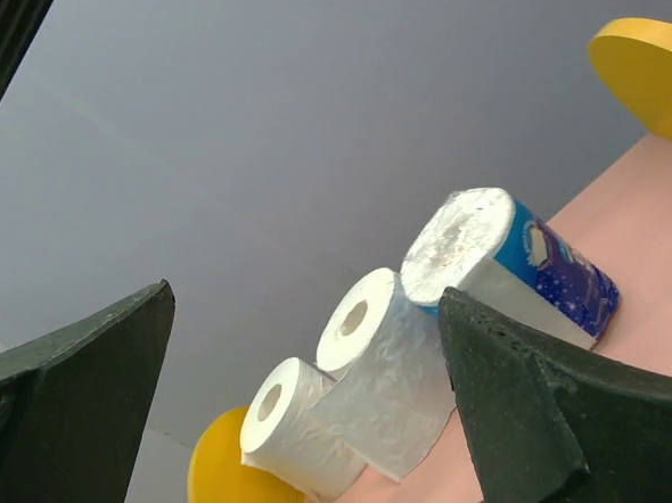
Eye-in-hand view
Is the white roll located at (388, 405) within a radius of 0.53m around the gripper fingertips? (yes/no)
yes
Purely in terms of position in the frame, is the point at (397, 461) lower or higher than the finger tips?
lower
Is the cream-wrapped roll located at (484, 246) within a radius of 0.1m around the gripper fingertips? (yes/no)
no
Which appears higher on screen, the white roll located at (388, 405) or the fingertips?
the fingertips
